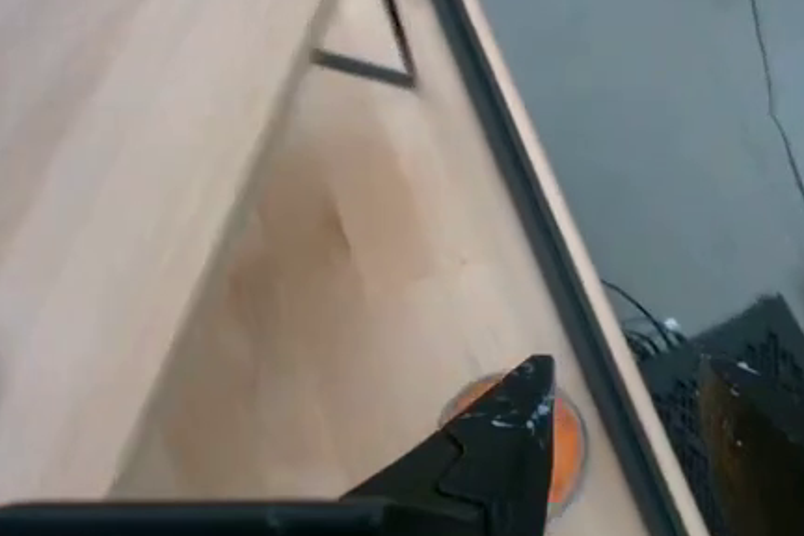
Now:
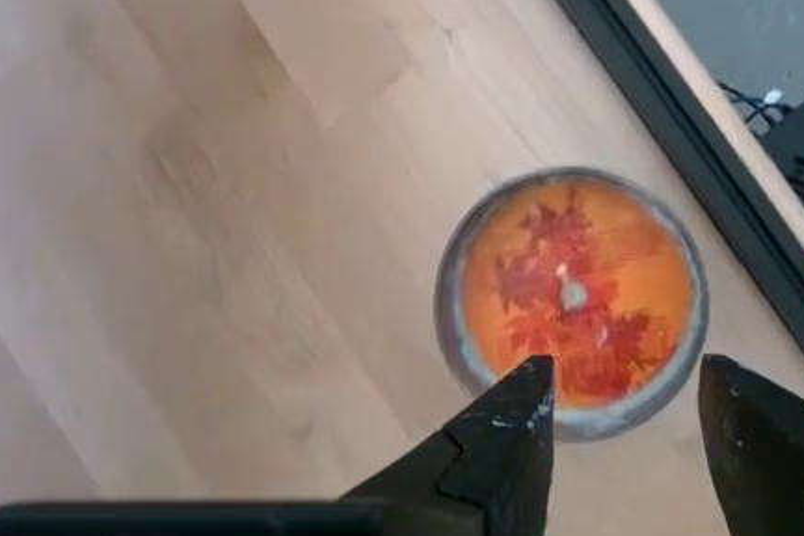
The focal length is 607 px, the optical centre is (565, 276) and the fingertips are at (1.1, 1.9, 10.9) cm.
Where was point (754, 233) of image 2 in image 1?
[628, 439]
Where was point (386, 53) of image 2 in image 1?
[421, 262]
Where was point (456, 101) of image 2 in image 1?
[459, 306]
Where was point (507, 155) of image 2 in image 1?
[483, 349]
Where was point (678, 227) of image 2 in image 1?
[581, 422]
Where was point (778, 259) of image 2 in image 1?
[639, 459]
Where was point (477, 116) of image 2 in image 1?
[470, 319]
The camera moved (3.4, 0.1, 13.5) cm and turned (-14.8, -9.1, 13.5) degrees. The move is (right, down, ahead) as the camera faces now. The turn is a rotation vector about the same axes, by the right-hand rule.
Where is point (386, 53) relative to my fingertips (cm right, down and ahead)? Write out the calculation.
In image 1: (421, 262)
Lens distortion: small
With the camera's turn undone = (421, 262) rotated by (14.8, 9.1, -13.5) degrees = (499, 128)
Parallax in x = 499 - 386 = 113 px
Pixels from centre = 499 - 565 = -66 px
Depth = (focal length · move right - pixels from centre · move ahead) / parallax = (607 · 3.4 - (-66) · 13.5) / 113 = (2063.8 - (-891)) / 113 = 2954.8 / 113 = 26.1 cm
Right of the camera ≈ -7.8 cm
Down from the camera ≈ -9.7 cm
From the fingertips = (right, down, depth) - fingertips = (-7.8, -9.7, 26.1) - (1.1, 1.9, 10.9) = (-8.9, -11.6, 15.2) cm
Between the fingers? no
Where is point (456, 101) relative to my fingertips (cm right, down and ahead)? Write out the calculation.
In image 1: (459, 306)
Lens distortion: small
With the camera's turn undone = (459, 306) rotated by (14.8, 9.1, -13.5) degrees = (547, 162)
Parallax in x = 547 - 456 = 91 px
Pixels from centre = 547 - 565 = -18 px
Depth = (focal length · move right - pixels from centre · move ahead) / parallax = (607 · 3.4 - (-18) · 13.5) / 91 = (2063.8 - (-243)) / 91 = 2306.8 / 91 = 25.3 cm
Right of the camera = (x - centre x) · depth / focal length = (456 - 565) · 25.3 / 607 = -4.5 cm
Down from the camera = (y - centre y) · depth / focal length = (101 - 276) · 25.3 / 607 = -7.3 cm
From the fingertips = (right, down, depth) - fingertips = (-4.5, -7.3, 25.3) - (1.1, 1.9, 10.9) = (-5.6, -9.2, 14.4) cm
Between the fingers? no
